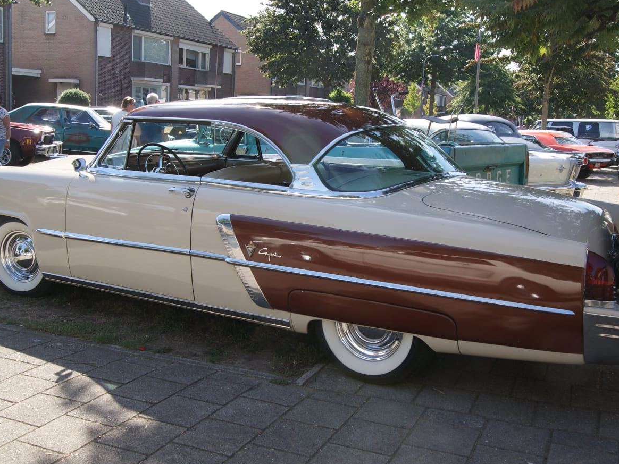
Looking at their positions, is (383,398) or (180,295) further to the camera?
(180,295)

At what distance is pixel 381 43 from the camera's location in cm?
3499

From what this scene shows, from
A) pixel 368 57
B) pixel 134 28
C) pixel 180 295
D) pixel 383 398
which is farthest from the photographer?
pixel 134 28

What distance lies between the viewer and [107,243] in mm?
4478

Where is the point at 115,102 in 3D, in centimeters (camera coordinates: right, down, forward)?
(-1051, -703, 3509)

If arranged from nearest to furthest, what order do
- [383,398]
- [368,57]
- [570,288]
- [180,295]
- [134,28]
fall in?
[570,288]
[383,398]
[180,295]
[368,57]
[134,28]

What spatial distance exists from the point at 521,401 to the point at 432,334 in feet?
2.37

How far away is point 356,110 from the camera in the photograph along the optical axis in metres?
4.55

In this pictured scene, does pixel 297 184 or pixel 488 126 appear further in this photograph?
pixel 488 126

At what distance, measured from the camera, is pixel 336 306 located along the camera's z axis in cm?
359

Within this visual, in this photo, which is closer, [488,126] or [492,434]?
[492,434]

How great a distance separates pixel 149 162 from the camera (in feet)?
15.9

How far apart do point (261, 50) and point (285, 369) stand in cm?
3397

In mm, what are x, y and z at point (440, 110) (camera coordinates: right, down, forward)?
(13587, -12564, 65887)

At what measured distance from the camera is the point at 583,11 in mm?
4796

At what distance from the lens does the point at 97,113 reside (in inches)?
662

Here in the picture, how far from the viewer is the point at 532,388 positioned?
375cm

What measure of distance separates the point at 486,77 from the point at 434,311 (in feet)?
142

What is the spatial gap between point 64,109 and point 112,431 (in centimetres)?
1462

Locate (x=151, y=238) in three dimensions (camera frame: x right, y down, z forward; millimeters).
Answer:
(-1036, 42, 4261)

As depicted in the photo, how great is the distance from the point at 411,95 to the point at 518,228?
69.5m

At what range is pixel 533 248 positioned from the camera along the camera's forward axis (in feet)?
10.2

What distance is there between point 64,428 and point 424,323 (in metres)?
1.90
